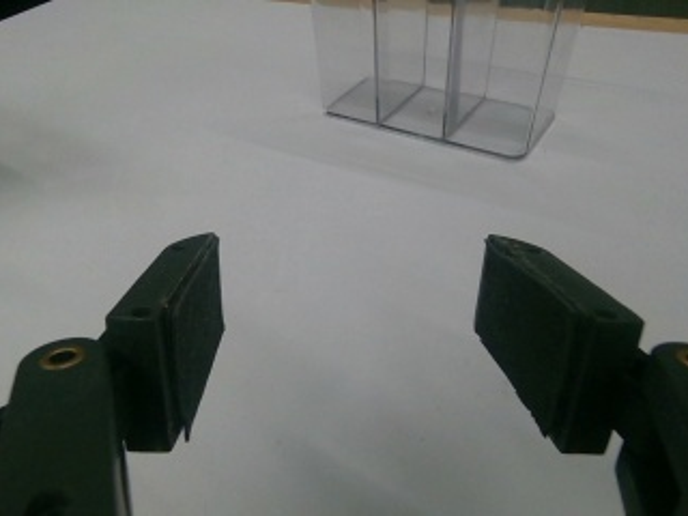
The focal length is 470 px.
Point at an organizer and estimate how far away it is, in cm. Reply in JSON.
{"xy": [446, 69], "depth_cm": 22.7}
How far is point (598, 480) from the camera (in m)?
0.130
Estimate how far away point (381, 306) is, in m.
0.183
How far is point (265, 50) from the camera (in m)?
0.391
